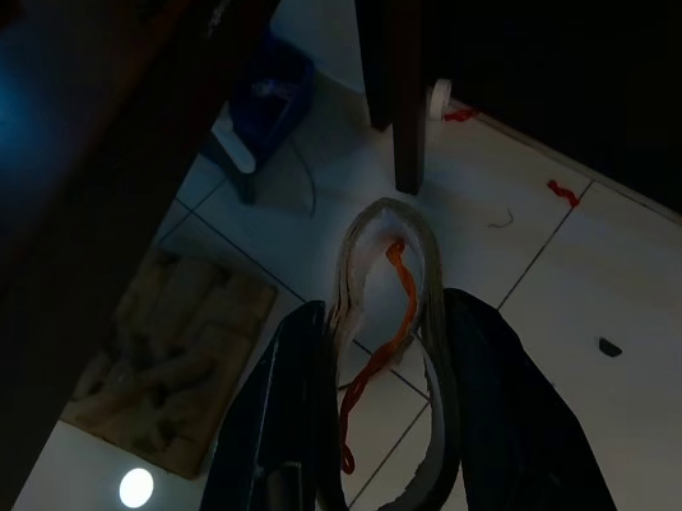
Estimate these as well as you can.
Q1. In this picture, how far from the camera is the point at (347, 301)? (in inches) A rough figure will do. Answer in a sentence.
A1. The point at (347, 301) lies at roughly 4 inches from the camera.

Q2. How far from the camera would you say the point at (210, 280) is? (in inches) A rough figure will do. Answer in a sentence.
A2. From where the picture was taken, the point at (210, 280) is about 37 inches away.

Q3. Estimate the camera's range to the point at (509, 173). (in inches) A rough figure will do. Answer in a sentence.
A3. The point at (509, 173) lies at roughly 39 inches from the camera.

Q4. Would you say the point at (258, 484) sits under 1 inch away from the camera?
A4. No.

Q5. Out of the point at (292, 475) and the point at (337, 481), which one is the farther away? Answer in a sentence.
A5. Of the point at (292, 475) and the point at (337, 481), the one sitting further away is the point at (337, 481).

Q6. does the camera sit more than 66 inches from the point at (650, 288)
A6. No.

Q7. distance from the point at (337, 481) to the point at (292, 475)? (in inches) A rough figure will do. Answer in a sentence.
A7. The direct distance between the point at (337, 481) and the point at (292, 475) works out to 1 inch.

